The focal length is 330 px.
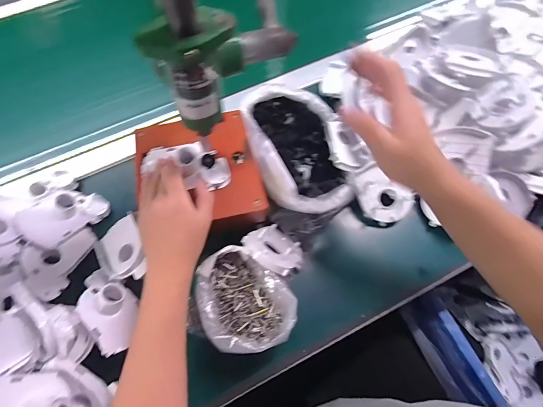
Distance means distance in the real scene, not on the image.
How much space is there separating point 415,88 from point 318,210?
8.43 inches

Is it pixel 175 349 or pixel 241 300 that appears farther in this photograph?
pixel 241 300

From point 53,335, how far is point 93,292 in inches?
2.49

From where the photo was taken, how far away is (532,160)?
0.452 metres

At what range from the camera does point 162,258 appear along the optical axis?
331 millimetres

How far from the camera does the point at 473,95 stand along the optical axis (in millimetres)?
453

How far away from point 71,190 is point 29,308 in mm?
177

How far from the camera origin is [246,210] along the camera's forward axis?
1.273 ft

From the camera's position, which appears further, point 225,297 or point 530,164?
point 530,164

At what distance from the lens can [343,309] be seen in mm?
437

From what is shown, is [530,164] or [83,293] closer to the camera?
[83,293]

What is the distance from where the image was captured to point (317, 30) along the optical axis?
1266mm

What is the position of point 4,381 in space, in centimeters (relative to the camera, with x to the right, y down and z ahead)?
(-26.3, 17.5, 30.6)

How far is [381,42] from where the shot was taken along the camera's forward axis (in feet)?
1.751

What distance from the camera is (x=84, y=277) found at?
385 millimetres

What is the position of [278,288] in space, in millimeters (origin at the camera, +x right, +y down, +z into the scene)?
(5, 92, 370)

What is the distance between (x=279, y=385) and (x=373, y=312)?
1.267ft

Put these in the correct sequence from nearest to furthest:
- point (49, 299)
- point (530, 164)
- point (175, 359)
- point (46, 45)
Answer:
point (175, 359)
point (49, 299)
point (530, 164)
point (46, 45)

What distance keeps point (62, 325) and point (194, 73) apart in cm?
27.8

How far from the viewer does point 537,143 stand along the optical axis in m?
0.414

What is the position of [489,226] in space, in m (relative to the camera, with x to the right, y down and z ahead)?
(0.193, 0.020, 0.323)

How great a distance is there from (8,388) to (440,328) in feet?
1.956

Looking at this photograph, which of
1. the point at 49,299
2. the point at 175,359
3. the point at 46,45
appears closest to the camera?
the point at 175,359
